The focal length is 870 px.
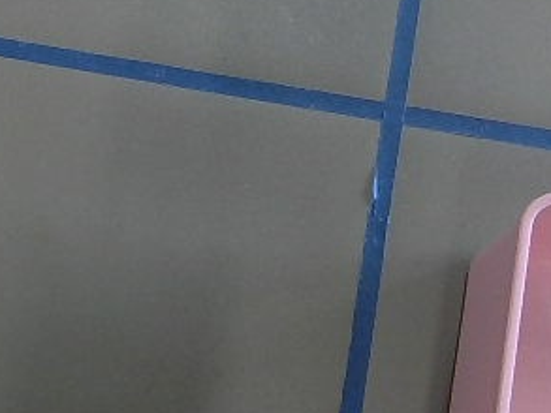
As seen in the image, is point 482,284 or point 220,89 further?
point 220,89

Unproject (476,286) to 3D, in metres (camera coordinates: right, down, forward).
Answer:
(0.088, 0.034, 0.399)

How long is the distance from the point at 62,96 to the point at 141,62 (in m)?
0.044

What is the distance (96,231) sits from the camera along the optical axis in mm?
421

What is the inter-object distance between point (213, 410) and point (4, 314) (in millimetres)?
109

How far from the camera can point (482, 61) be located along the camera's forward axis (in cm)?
44.3

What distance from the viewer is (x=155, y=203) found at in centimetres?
42.5

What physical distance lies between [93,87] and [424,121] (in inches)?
6.55

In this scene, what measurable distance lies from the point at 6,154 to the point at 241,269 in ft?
0.426

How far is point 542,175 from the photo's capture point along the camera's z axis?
43.6 cm

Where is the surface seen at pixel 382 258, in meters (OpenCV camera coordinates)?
(0.051, 0.024, 0.427)

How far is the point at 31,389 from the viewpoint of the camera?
409mm

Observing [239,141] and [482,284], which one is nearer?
[482,284]

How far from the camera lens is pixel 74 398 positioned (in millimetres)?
410

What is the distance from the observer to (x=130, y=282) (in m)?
0.419

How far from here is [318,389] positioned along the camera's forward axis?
1.368ft

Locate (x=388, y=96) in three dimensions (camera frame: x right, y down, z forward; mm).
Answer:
(56, -55, 438)

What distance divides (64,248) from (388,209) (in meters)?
0.158

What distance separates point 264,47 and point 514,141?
131 millimetres

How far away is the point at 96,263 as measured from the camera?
0.419 meters

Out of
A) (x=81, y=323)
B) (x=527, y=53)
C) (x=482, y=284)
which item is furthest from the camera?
(x=527, y=53)

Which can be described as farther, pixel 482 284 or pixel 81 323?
pixel 81 323

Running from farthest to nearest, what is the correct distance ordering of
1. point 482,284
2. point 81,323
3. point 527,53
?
point 527,53 → point 81,323 → point 482,284
